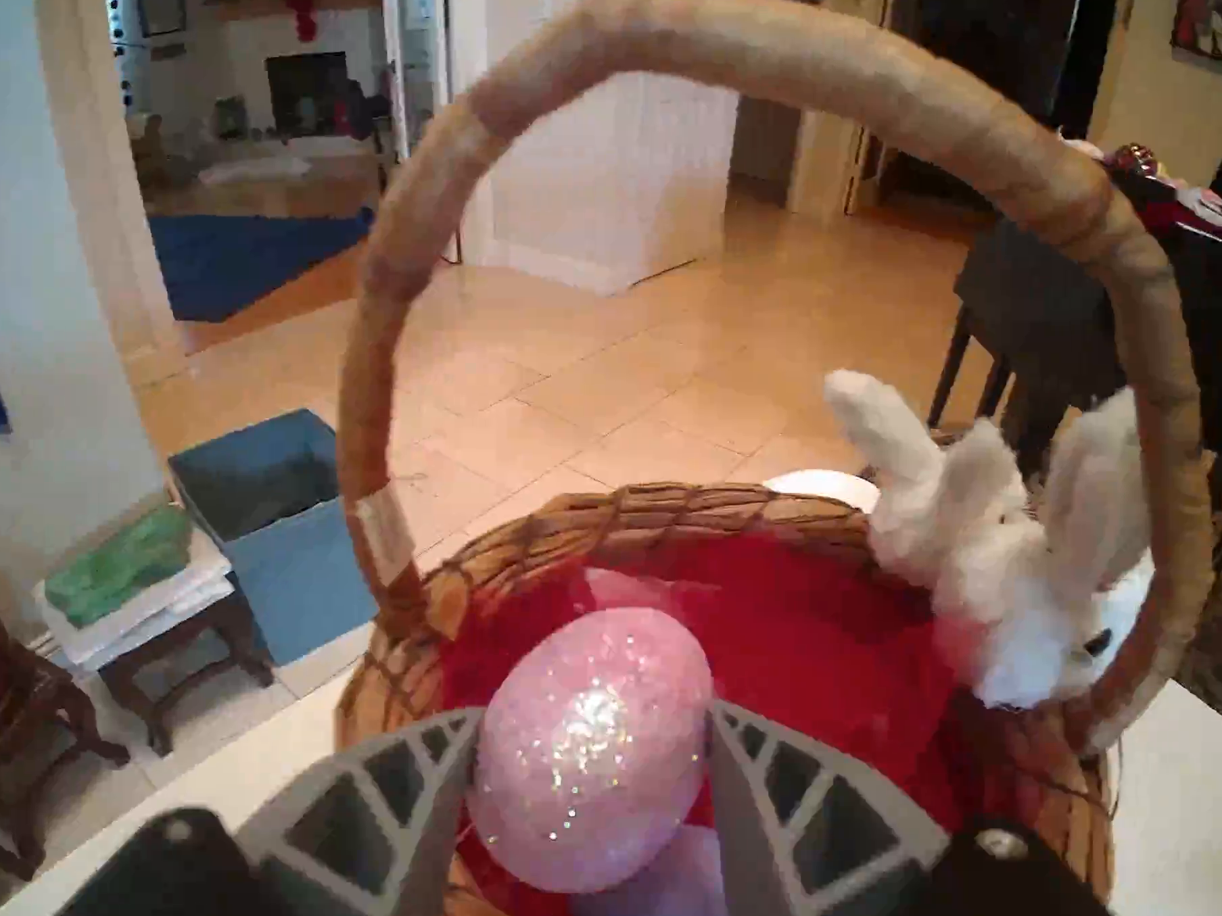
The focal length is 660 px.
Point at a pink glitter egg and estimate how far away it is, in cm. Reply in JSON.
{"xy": [592, 747], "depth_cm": 11.2}
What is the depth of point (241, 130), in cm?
479.6
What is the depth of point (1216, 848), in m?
0.270
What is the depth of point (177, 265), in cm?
326.3
